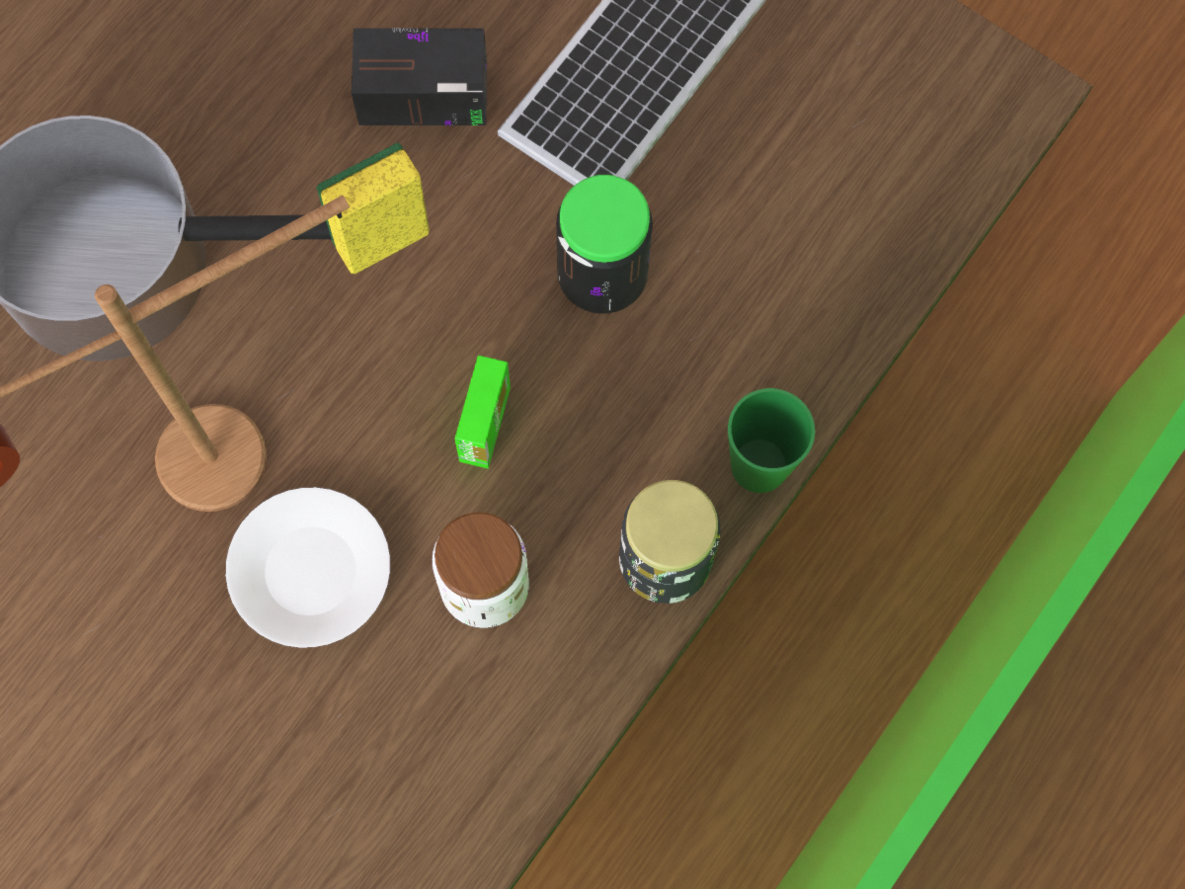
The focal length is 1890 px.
Input: How far back from the lens is the spot at pixel <572, 39> in m?
Output: Its depth is about 1.87 metres.
Input: Please report the distance between the lens and the cup at <768, 438>. (in m)
Output: Close to 1.75 metres.
Input: Please tell me the depth of the box at <420, 76> as seen from the camera. (in m)
Output: Maybe 1.79 metres.
Input: Estimate the camera's range to the jar at <481, 569>. (in m)
Output: I'd say 1.60 metres.
